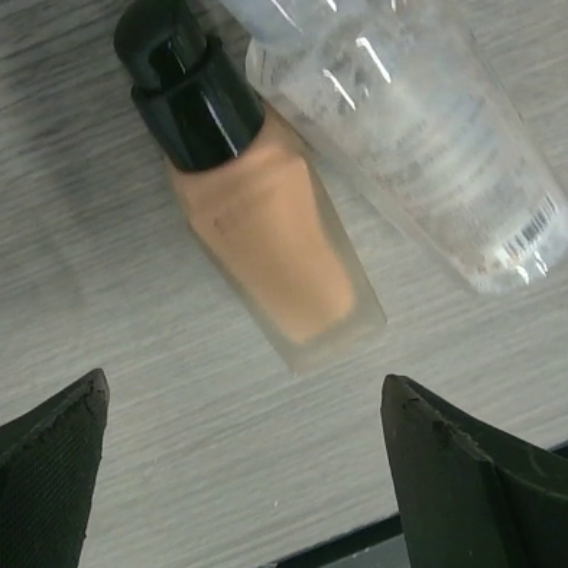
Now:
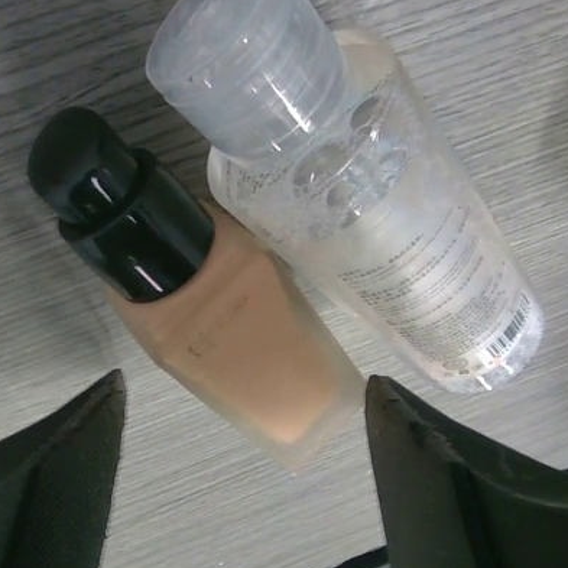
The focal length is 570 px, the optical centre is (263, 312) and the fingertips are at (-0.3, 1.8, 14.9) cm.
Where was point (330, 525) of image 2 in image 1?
[382, 467]
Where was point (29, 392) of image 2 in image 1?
[97, 297]
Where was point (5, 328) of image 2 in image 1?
[77, 228]
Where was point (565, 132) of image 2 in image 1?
out of view
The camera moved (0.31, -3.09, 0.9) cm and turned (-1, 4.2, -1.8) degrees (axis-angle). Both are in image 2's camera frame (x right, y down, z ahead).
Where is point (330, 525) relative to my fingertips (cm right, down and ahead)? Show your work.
Match in image 1: (382, 467)
Lens distortion: small
Corrected for the turn = (382, 467) rotated by (1, -4.2, 1.8) degrees = (334, 458)
Disparity in y = 458 - 525 = -67 px
Pixels from centre = 458 - 312 = 146 px
Depth = (focal length × move down - pixels from centre × move ahead) / disparity = (570 × (-3.09) - 146 × 0.9) / (-67) = (-1761.3 - 131.4) / (-67) = -1892.7 / (-67) = 28.2 cm
Right of the camera = (x - centre x) × depth / focal length = (330 - 263) × 28.2 / 570 = 3.3 cm
Down from the camera = (y - centre y) × depth / focal length = (525 - 312) × 28.2 / 570 = 10.5 cm
From the fingertips = (right, down, depth) - fingertips = (3.3, 10.5, 28.2) - (-0.3, 1.8, 14.9) = (3.6, 8.7, 13.3) cm
Between the fingers? no
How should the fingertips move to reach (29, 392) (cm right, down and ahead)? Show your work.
Match in image 1: (97, 297)
Lens distortion: small
Corrected for the turn = (97, 297) rotated by (1, -4.2, 1.8) degrees = (51, 281)
Disparity in y = 281 - 392 = -111 px
Pixels from centre = 281 - 312 = -31 px
Depth = (focal length × move down - pixels from centre × move ahead) / disparity = (570 × (-3.09) - (-31) × 0.9) / (-111) = (-1761.3 - (-27.9)) / (-111) = -1733.4 / (-111) = 15.6 cm
Right of the camera = (x - centre x) × depth / focal length = (29 - 263) × 15.6 / 570 = -6.4 cm
Down from the camera = (y - centre y) × depth / focal length = (392 - 312) × 15.6 / 570 = 2.2 cm
From the fingertips = (right, down, depth) - fingertips = (-6.4, 2.2, 15.6) - (-0.3, 1.8, 14.9) = (-6.1, 0.4, 0.7) cm
Between the fingers? no
